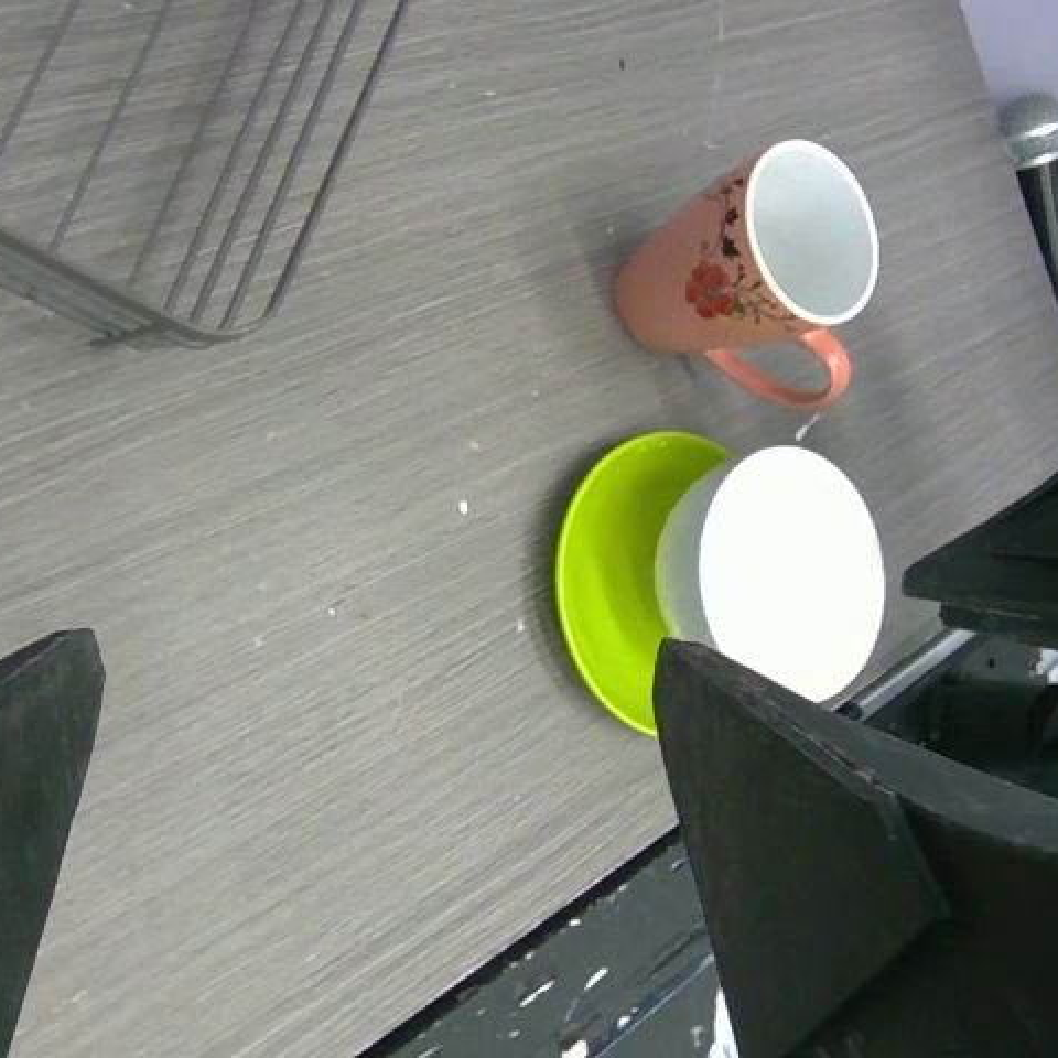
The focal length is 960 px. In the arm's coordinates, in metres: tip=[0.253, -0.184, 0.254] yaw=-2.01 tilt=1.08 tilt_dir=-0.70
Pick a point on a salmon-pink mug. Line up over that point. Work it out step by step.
Salmon-pink mug: at (750, 274)
Going straight down, the gripper lands at: (105, 663)
Gap right in the picture: about 0.237 m
Gap up in the picture: about 0.160 m
Picture right, in the arm's axes = (cos(yaw), sin(yaw)) = (cos(-2.01), sin(-2.01)) = (-0.425, -0.905)
Picture up, in the arm's axes = (-sin(yaw), cos(yaw)) = (0.905, -0.425)
Move = gap right * picture right + gap up * picture up = 0.237 * (-0.425, -0.905) + 0.160 * (0.905, -0.425) = (0.044, -0.282) m
Target = tip + move = (0.253, -0.184) + (0.044, -0.282) = (0.297, -0.466) m
Distance to move = sqrt(0.044^2 + (-0.282)^2) = 0.285 m
Lined up before moving (within 0.02 m)? 0.285 >= 0.02, so no
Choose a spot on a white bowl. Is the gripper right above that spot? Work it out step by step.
White bowl: at (770, 552)
Going straight down, the gripper lands at: (105, 663)
Gap right in the picture: about 0.279 m
Gap up in the picture: about 0.049 m
Picture right, in the arm's axes = (cos(yaw), sin(yaw)) = (cos(-2.01), sin(-2.01)) = (-0.425, -0.905)
Picture up, in the arm's axes = (-sin(yaw), cos(yaw)) = (0.905, -0.425)
Move = gap right * picture right + gap up * picture up = 0.279 * (-0.425, -0.905) + 0.049 * (0.905, -0.425) = (-0.074, -0.273) m
Target = tip + move = (0.253, -0.184) + (-0.074, -0.273) = (0.179, -0.457) m
Distance to move = sqrt((-0.074)^2 + (-0.273)^2) = 0.283 m
Lined up (within 0.02 m)? 0.283 >= 0.02, so no
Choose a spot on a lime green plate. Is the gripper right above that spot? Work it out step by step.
Lime green plate: at (646, 472)
Going straight down, the gripper lands at: (105, 663)
Gap right in the picture: about 0.255 m
Gap up in the picture: about 0.094 m
Picture right, in the arm's axes = (cos(yaw), sin(yaw)) = (cos(-2.01), sin(-2.01)) = (-0.425, -0.905)
Picture up, in the arm's axes = (-sin(yaw), cos(yaw)) = (0.905, -0.425)
Move = gap right * picture right + gap up * picture up = 0.255 * (-0.425, -0.905) + 0.094 * (0.905, -0.425) = (-0.023, -0.271) m
Target = tip + move = (0.253, -0.184) + (-0.023, -0.271) = (0.230, -0.455) m
Distance to move = sqrt((-0.023)^2 + (-0.271)^2) = 0.272 m
Lined up (within 0.02 m)? 0.272 >= 0.02, so no
